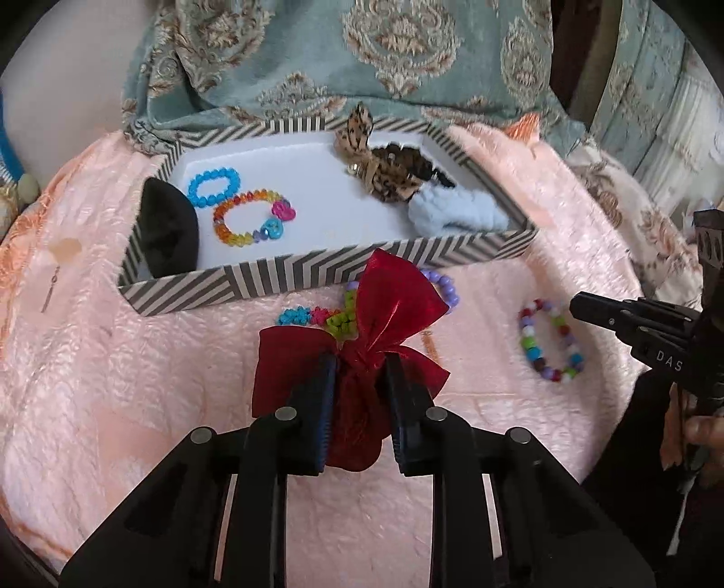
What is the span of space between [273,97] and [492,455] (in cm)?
47.2

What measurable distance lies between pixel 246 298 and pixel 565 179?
0.545m

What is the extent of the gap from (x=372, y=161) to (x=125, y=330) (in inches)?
10.51

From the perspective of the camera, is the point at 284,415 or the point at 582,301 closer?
the point at 284,415

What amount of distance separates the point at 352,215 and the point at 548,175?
0.406 meters

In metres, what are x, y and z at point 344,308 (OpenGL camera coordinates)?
(-0.009, -0.008, -0.180)

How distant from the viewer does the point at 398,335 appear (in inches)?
4.92

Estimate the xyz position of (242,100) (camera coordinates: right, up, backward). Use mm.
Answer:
(-178, 304, -325)

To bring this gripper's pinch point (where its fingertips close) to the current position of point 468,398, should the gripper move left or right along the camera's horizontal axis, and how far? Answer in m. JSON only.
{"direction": "right", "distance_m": 0.068}

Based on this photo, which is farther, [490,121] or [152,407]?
[490,121]

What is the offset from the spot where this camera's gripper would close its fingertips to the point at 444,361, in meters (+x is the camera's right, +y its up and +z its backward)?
(0.055, -0.006, -0.038)

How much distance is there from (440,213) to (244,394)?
183 mm

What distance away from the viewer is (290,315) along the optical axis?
0.555 ft

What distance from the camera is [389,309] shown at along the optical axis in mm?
127

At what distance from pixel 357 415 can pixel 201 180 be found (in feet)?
0.905

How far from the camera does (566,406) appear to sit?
6.02 inches

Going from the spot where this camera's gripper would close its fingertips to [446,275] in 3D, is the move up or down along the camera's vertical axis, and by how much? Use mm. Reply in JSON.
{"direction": "up", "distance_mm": 51}

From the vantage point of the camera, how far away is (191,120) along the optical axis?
29.5cm

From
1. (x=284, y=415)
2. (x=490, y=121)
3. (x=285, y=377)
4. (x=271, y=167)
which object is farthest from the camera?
(x=490, y=121)

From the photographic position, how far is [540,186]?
0.346m

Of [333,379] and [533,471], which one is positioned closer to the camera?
[533,471]

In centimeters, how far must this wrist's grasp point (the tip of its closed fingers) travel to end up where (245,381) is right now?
6.7

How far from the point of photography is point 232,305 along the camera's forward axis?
173 mm

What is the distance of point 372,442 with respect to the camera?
0.333ft

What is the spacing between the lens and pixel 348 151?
277mm

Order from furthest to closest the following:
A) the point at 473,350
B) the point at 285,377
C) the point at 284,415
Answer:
1. the point at 473,350
2. the point at 285,377
3. the point at 284,415

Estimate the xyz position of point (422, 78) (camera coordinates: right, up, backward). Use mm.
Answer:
(111, 377, -364)
